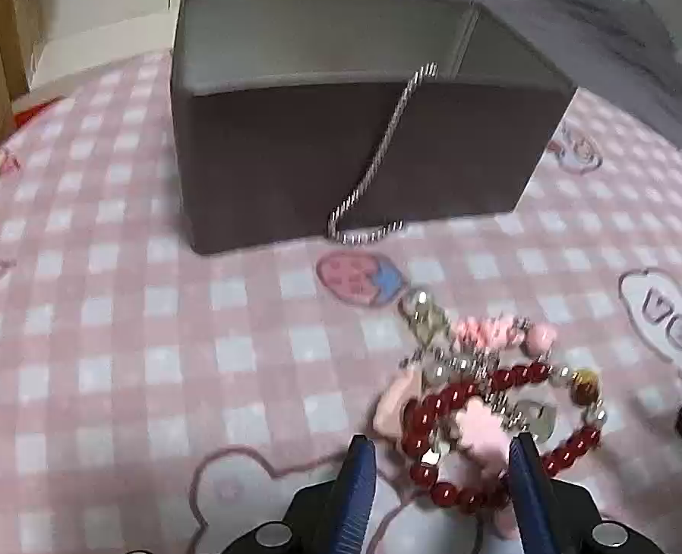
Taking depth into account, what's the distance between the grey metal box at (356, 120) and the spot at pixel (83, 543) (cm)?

15

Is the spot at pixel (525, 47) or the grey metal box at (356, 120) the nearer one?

grey metal box at (356, 120)

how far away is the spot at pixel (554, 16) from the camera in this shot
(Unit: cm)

102

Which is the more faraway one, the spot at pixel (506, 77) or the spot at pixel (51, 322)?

spot at pixel (506, 77)

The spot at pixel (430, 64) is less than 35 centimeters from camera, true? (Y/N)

Y

